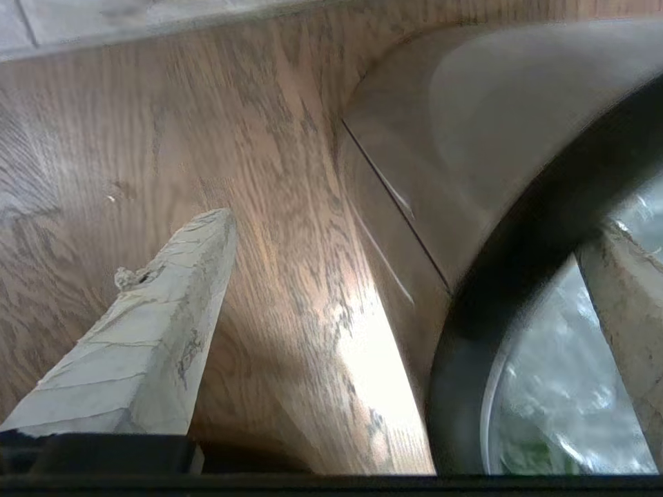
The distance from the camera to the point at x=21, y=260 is 18.0 in.
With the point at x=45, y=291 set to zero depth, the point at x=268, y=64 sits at -2.9 in.
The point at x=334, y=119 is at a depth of 16.6 in.
